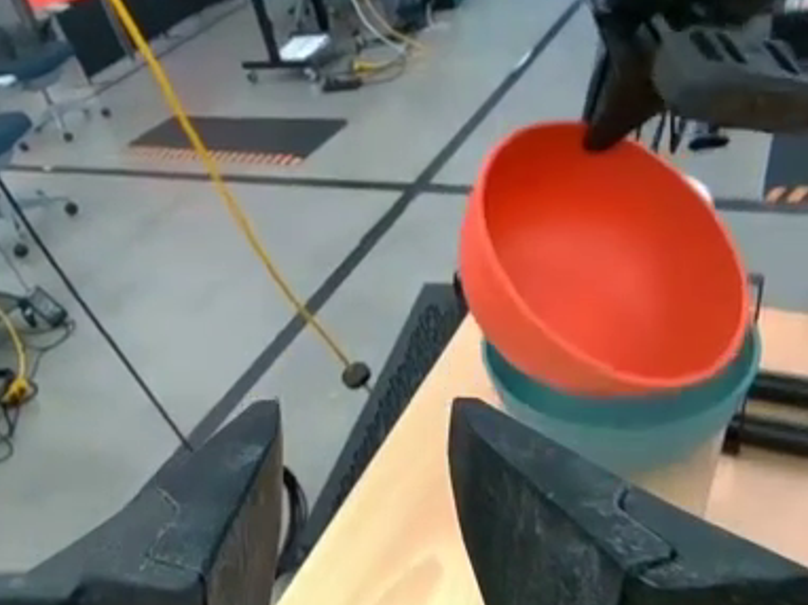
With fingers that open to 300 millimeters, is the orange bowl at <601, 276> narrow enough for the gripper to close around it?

Yes.

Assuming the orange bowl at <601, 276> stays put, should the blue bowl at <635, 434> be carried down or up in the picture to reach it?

Up.

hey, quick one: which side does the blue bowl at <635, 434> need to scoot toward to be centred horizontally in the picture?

Left.

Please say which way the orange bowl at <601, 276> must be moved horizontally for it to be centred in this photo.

Left.

